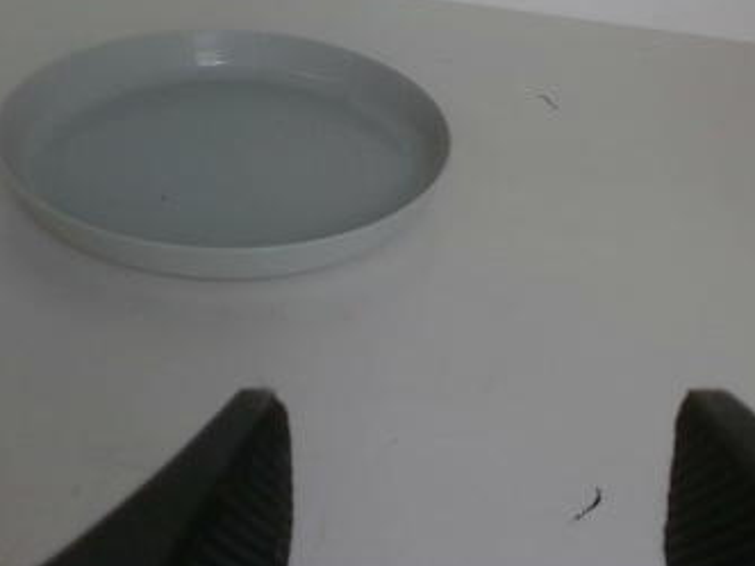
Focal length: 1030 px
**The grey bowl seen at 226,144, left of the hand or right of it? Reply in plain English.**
Relative to my fingers, the grey bowl seen at 226,144 is on my left.

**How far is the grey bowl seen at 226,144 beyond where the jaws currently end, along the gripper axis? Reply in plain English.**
The axial distance from the jaws to the grey bowl seen at 226,144 is 32.9 cm.

